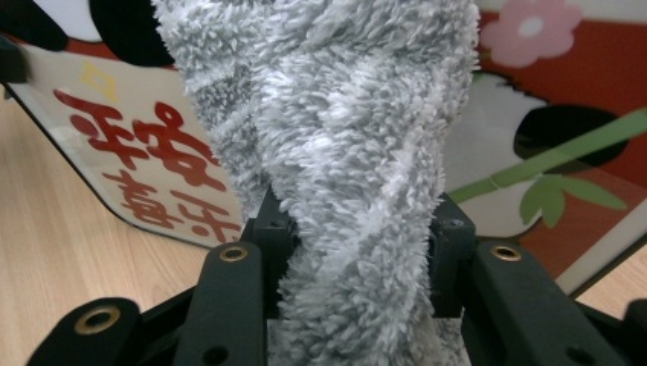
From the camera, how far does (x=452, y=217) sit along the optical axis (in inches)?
3.09

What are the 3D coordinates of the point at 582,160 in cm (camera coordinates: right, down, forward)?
(8.6, -0.7, 10.9)

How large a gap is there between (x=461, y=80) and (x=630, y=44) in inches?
1.81

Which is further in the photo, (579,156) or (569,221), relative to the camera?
(569,221)

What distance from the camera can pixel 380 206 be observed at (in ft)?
0.239

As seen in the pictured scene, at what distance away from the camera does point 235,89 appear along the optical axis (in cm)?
8.8

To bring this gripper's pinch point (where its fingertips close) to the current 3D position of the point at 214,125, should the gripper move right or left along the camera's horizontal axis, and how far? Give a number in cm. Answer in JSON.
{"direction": "left", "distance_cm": 4.0}

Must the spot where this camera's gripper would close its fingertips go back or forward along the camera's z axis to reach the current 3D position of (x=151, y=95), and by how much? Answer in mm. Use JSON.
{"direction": "forward", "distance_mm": 35}

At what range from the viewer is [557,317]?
5.4 centimetres

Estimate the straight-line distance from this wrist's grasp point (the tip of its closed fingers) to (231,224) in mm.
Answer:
118

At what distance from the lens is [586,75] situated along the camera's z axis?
90 millimetres

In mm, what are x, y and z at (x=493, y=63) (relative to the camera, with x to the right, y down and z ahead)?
(44, -31, 85)

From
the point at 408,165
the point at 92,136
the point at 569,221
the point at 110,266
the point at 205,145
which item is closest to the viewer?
the point at 408,165

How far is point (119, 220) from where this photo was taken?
274 millimetres

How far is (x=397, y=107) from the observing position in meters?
0.074

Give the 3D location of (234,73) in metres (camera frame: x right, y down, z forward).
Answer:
(-0.023, -0.029, 0.087)

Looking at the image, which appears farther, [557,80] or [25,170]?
[25,170]

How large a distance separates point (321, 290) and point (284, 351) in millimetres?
17

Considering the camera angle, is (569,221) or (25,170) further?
(25,170)

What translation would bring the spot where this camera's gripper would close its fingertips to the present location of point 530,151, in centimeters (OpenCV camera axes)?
(6.2, -1.7, 0.0)

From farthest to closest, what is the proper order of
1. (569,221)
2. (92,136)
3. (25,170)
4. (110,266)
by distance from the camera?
1. (25,170)
2. (110,266)
3. (92,136)
4. (569,221)

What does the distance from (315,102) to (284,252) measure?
3.5cm

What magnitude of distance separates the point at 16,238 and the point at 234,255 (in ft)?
1.048

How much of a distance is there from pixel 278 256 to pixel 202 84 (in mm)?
51

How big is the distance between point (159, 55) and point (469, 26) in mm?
113

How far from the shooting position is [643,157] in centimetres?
10.1

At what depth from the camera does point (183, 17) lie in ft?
0.275
